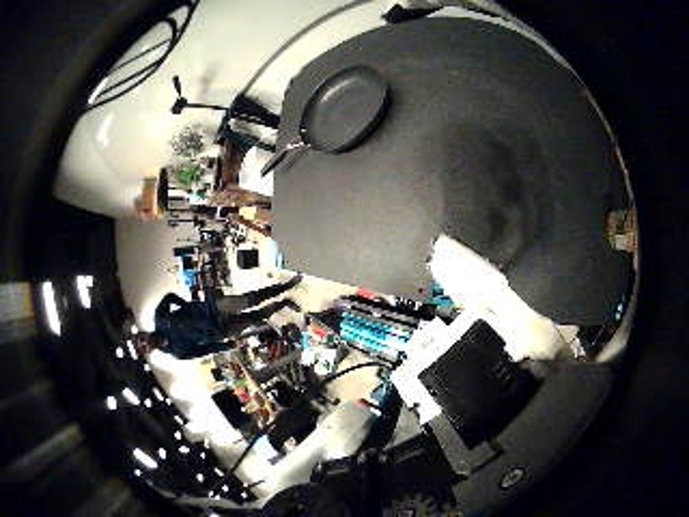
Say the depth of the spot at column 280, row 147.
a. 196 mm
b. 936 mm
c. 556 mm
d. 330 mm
c

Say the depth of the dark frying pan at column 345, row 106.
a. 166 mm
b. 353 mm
b

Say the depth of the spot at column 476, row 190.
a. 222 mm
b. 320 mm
a

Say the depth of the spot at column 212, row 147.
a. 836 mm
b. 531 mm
a

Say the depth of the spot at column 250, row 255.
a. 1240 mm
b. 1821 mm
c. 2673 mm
c

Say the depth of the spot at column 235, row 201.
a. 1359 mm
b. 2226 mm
a

